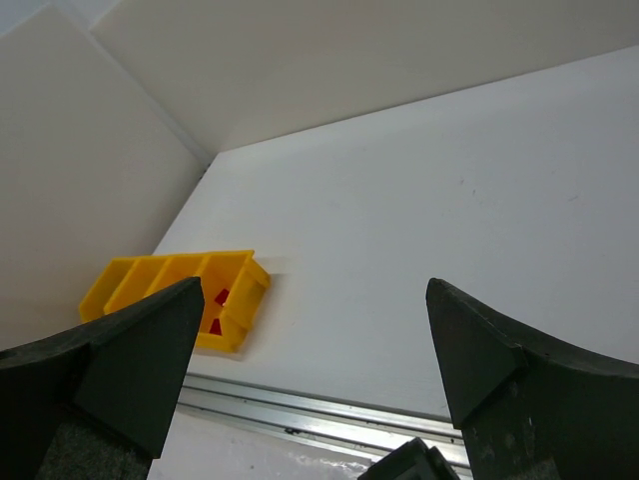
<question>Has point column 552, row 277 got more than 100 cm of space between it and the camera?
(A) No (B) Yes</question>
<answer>A</answer>
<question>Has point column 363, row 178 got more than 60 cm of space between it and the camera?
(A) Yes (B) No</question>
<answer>A</answer>
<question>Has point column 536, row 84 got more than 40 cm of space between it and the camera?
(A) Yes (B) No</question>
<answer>A</answer>
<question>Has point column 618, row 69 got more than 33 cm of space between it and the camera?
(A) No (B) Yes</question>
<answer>B</answer>
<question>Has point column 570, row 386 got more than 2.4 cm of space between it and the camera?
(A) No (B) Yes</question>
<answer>B</answer>
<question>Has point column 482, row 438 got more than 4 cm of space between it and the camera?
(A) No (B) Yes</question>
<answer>B</answer>
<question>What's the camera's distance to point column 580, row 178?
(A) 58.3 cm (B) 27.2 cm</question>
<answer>A</answer>
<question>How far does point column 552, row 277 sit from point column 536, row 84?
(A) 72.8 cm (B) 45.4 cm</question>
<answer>B</answer>
